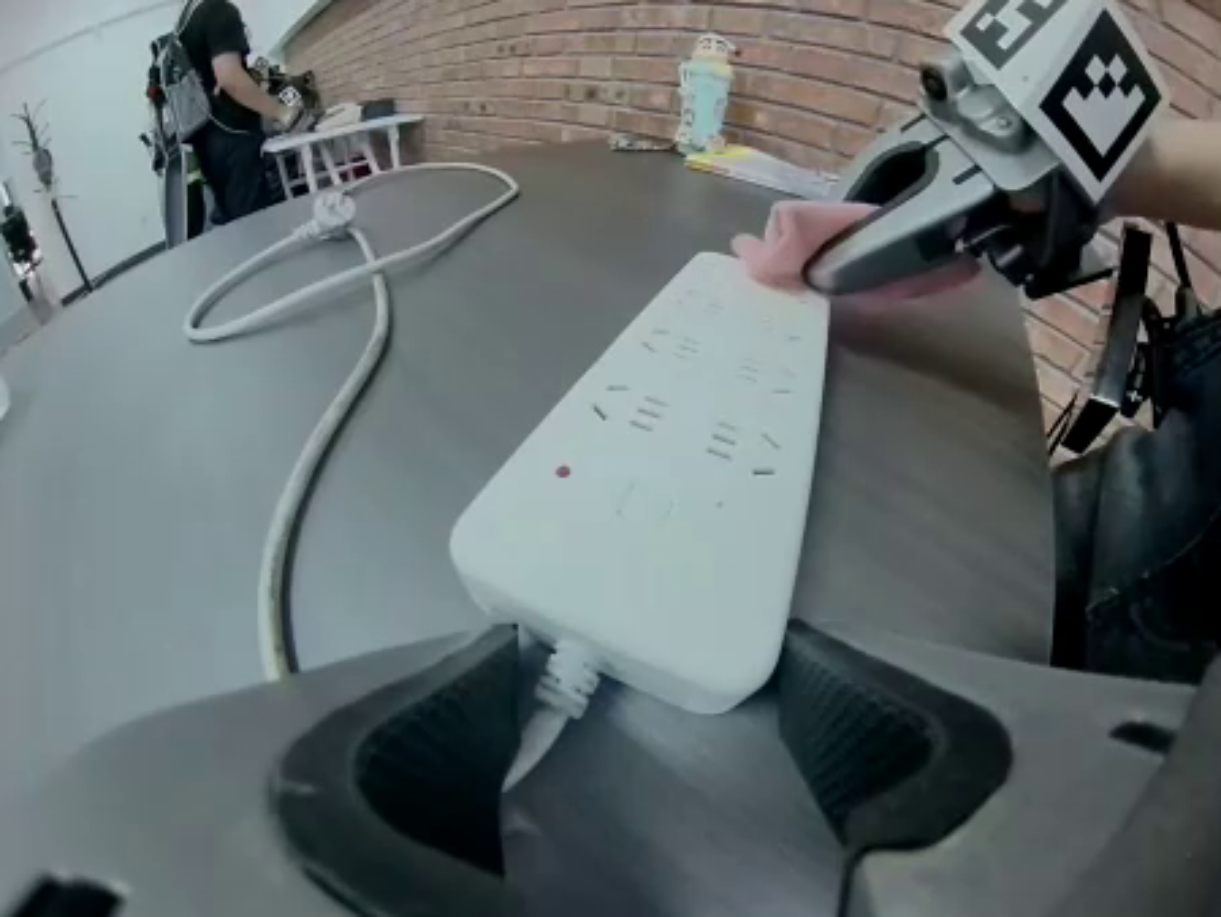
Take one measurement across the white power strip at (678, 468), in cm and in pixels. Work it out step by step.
Actual size: about 8.6 cm
Endpoints: (555, 407), (803, 531)
Apparent size = sqrt((803 - 555)^2 + (531 - 407)^2) = 277 px
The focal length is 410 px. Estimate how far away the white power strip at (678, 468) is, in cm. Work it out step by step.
Depth = focal length * actual size / apparent size = 410 * 8.6 / 277 = 12.7 cm
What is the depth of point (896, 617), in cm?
11.6
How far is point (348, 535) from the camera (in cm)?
11.9
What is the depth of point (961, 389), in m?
0.216
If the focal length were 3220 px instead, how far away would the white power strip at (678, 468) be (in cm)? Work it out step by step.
Depth = focal length * actual size / apparent size = 3220 * 8.6 / 277 = 100.0 cm
